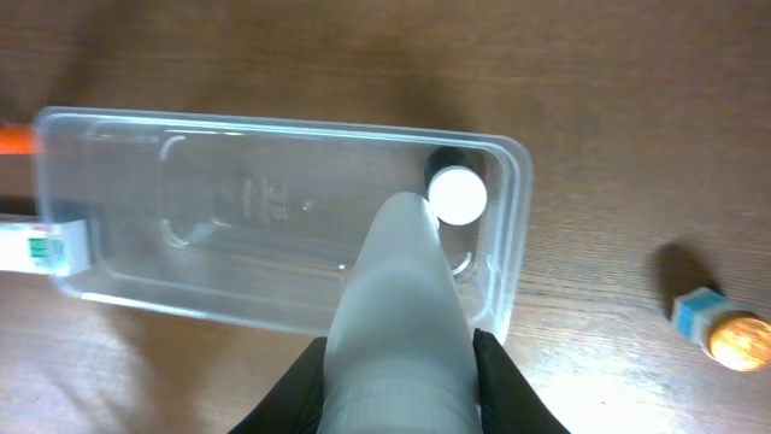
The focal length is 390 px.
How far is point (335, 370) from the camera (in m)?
0.08
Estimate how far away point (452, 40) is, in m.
0.30
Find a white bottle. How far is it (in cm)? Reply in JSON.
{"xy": [400, 362], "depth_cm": 7.7}
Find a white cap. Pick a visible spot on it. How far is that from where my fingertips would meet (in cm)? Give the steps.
Where the fingertips would meet: pixel (381, 359), depth ≈ 9.5 cm
White cap: pixel (455, 186), depth ≈ 20.5 cm
Ahead = object depth − fingertip depth = 20.5 − 9.5 = 11.0 cm
Right of the fingertips ≈ 3.9 cm
Down from the fingertips ≈ -5.0 cm
Total distance = √(ahead² + right² + down²) = √(11.0² + 3.9² + (-5.0)²) = 12.7 cm
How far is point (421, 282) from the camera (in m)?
0.10
